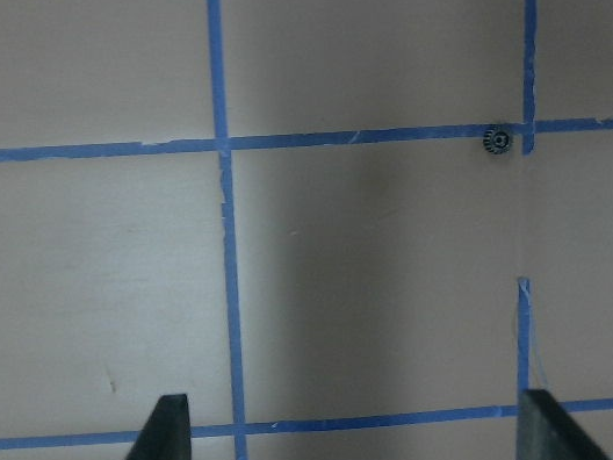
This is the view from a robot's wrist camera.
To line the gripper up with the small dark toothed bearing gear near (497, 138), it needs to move 135 millimetres right.
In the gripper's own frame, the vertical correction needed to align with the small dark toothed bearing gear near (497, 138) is 83 millimetres up.
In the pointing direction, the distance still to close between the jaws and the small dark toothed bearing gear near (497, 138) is 278 millimetres.
